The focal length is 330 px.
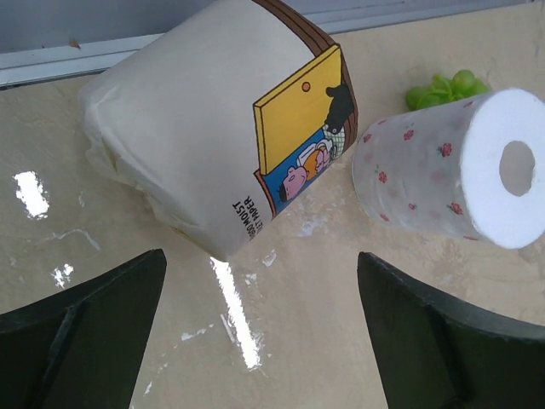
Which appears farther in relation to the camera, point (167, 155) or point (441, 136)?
point (441, 136)

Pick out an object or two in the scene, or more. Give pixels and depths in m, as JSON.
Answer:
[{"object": "label", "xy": [302, 146], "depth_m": 0.165}, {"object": "tabletop", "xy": [289, 340], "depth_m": 0.288}, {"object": "cream-wrapped roll", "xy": [197, 128], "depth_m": 0.141}]

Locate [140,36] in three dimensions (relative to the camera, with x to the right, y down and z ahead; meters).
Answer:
(-0.112, -0.138, 0.266)

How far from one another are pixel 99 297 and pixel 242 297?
7.17 inches

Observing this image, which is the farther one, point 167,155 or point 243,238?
point 243,238

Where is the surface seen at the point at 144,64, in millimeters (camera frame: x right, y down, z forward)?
(-58, -62, 144)

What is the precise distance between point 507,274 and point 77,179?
469 millimetres

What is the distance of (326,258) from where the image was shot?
0.980ft

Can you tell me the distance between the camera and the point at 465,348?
0.067m

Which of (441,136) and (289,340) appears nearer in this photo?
(441,136)

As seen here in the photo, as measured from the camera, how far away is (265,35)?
14.9cm

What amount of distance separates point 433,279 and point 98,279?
339mm

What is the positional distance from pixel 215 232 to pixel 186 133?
1.80 inches

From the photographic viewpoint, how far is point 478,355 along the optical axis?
0.205 ft

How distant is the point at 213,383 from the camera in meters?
0.263

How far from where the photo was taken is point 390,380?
10.8 centimetres

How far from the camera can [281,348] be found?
0.936 feet

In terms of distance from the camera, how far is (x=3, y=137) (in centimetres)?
20.0
